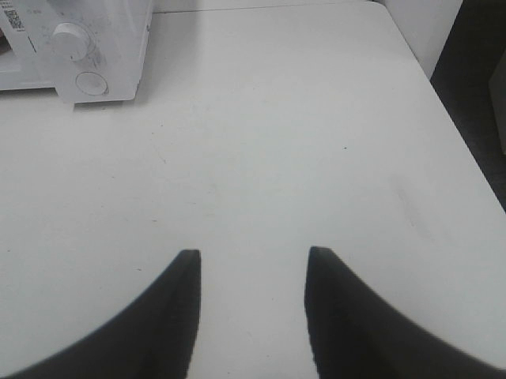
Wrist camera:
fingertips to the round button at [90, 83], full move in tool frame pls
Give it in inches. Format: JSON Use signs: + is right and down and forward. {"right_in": -7.5, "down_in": -0.2, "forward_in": 15.7}
